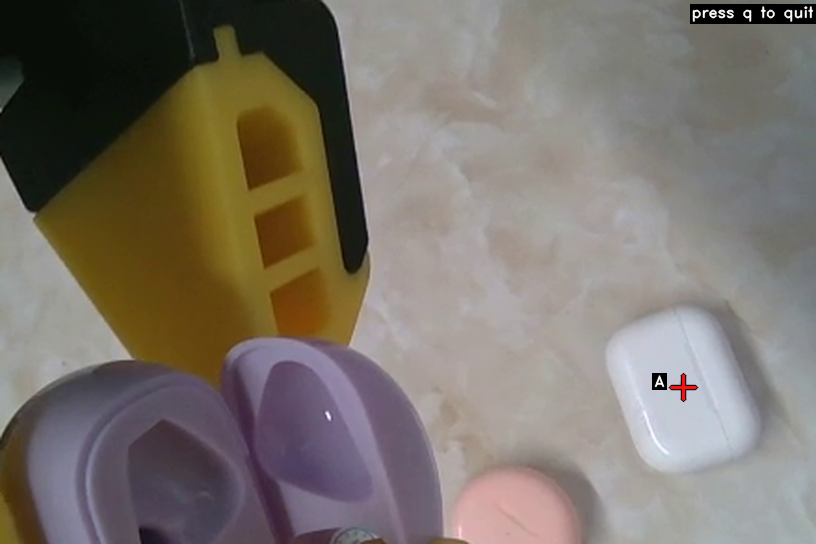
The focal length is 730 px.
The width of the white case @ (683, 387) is 4.4 cm.
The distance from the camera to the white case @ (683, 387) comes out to 26.2 cm.
